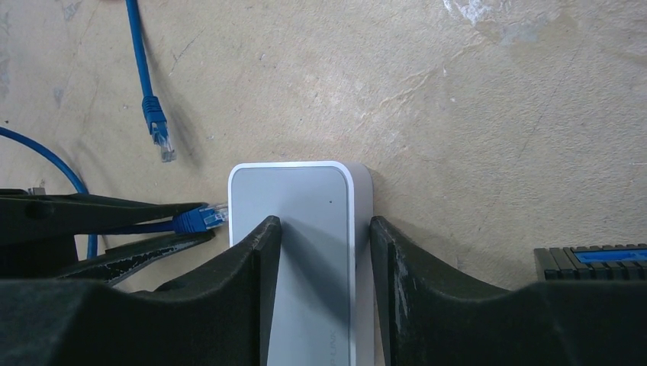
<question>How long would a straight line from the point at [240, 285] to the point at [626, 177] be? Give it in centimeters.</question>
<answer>13.0</answer>
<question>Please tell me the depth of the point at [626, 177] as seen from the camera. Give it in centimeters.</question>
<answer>11.2</answer>
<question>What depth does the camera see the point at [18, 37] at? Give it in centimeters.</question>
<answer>31.1</answer>
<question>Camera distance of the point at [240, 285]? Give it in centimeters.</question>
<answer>8.5</answer>
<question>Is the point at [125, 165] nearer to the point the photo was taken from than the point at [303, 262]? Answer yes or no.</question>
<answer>No.</answer>
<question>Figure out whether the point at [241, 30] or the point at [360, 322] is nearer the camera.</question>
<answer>point at [360, 322]</answer>
